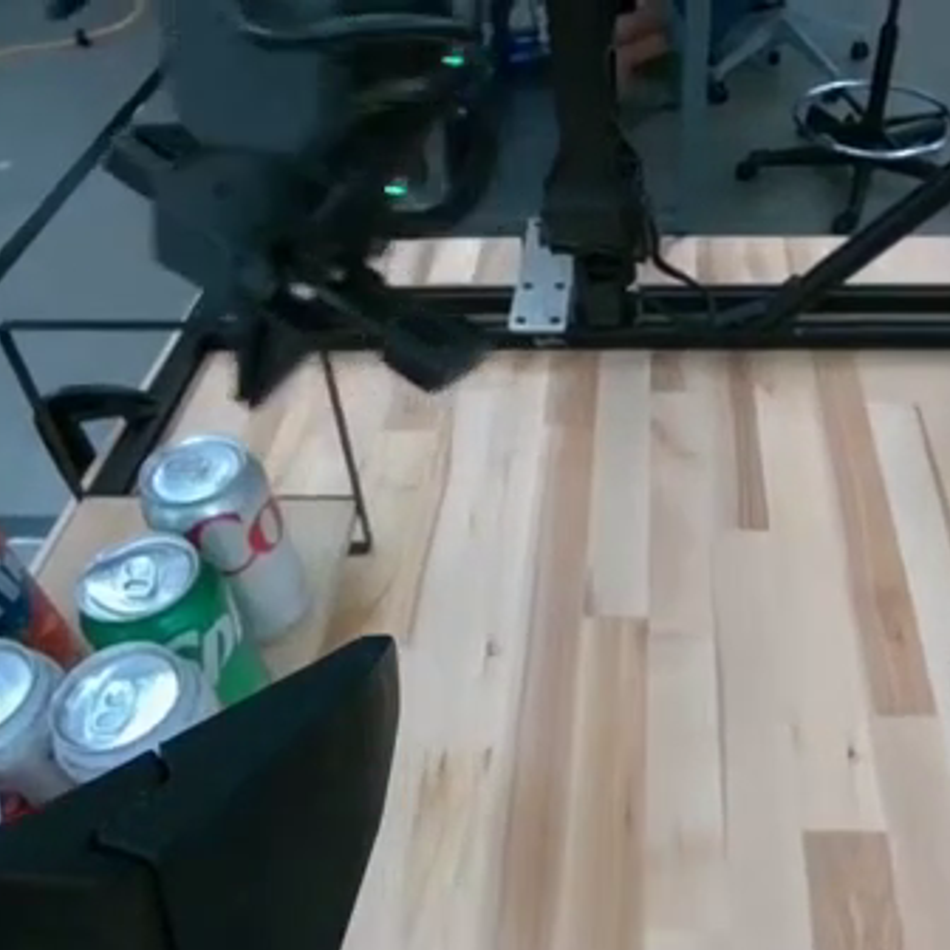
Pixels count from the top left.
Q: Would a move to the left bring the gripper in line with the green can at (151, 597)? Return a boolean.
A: true
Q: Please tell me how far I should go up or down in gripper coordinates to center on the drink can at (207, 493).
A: down by 9.4 centimetres
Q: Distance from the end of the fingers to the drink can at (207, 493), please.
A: 41.6 centimetres
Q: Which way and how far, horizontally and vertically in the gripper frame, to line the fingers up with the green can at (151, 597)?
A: left by 21.5 centimetres, then down by 12.3 centimetres
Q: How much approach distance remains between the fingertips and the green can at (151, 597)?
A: 28.3 centimetres
